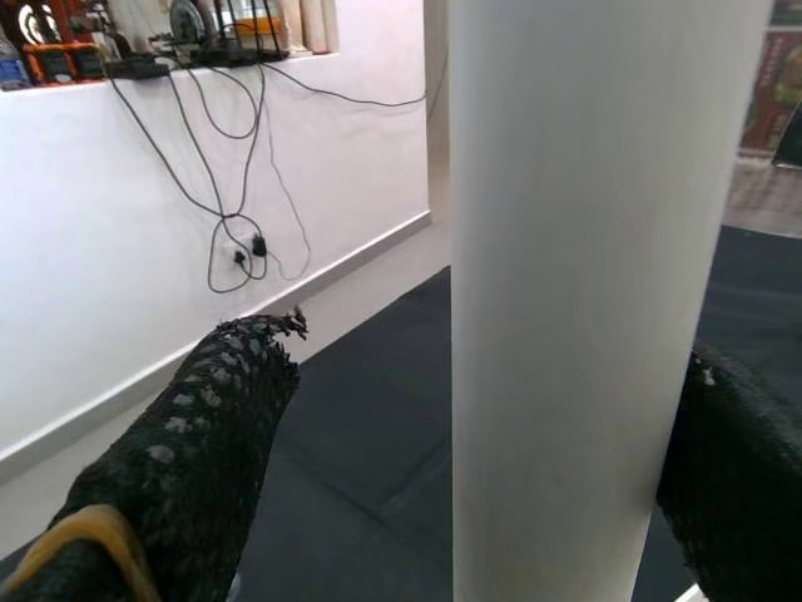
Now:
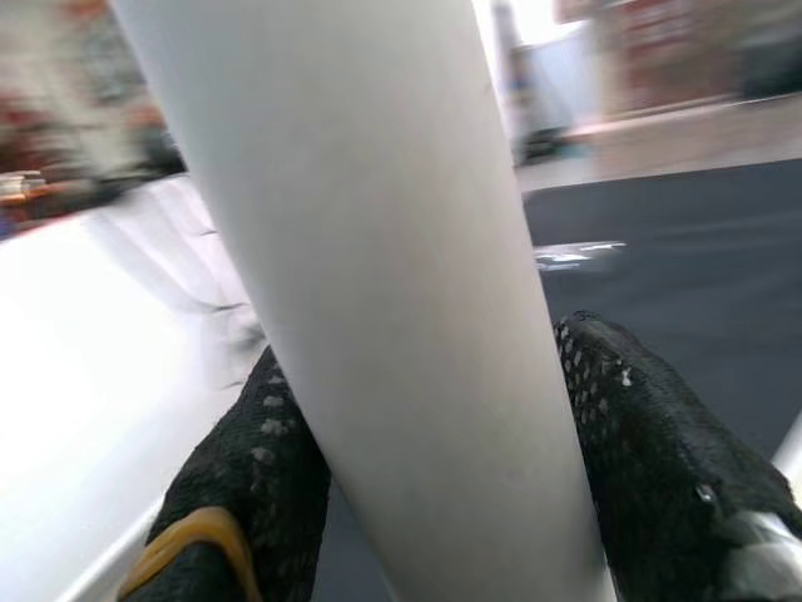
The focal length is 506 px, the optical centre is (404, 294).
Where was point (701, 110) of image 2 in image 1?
[758, 164]
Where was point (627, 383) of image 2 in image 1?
on the gripper
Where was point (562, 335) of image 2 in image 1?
on the gripper
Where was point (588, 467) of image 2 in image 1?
on the gripper
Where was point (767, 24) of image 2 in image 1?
out of view
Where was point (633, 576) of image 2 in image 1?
on the gripper
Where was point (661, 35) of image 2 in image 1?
hidden
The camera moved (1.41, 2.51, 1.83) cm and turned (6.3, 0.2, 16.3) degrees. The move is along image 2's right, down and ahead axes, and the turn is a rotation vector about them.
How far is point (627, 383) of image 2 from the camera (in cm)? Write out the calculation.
Match in image 1: it moves with the camera, so can't triangulate
Estimated depth ≈ 6.8 cm
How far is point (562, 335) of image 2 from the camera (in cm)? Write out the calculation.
Match in image 1: it moves with the camera, so can't triangulate
Estimated depth ≈ 8.5 cm
